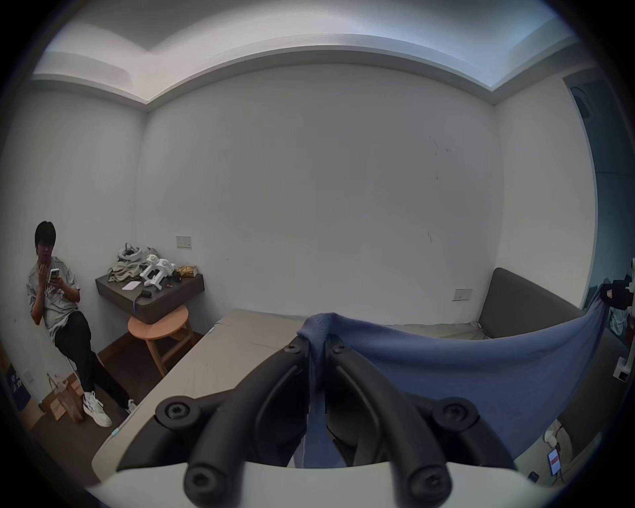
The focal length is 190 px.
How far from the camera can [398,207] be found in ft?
3.42

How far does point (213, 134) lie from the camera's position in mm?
1050

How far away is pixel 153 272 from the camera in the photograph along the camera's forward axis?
1.00m

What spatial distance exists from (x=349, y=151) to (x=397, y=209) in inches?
17.78

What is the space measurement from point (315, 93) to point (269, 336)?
1.57 metres

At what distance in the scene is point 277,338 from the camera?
40.64 inches

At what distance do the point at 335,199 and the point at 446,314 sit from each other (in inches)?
45.51

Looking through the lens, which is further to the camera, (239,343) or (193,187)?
(193,187)

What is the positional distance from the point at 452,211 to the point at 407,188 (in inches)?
13.84

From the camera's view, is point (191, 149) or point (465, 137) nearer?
point (465, 137)

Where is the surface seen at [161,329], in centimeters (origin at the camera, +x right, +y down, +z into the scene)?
(-89.7, 42.9, 77.5)

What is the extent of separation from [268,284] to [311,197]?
0.64m

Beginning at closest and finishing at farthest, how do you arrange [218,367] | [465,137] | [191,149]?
1. [218,367]
2. [465,137]
3. [191,149]

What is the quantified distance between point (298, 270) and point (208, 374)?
2.650 ft

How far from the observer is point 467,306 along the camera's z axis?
3.652 ft

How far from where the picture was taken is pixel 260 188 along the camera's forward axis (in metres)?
1.11

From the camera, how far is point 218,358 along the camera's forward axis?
80.9cm

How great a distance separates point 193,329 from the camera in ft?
4.79

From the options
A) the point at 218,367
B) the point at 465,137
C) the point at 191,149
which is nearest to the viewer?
the point at 218,367

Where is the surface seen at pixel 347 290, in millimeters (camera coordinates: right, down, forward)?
(192, 231, 1190)

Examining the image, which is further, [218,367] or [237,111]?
[237,111]

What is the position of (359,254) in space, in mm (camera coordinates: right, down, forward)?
(254, -2, 1131)

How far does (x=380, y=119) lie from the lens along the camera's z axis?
3.038 feet
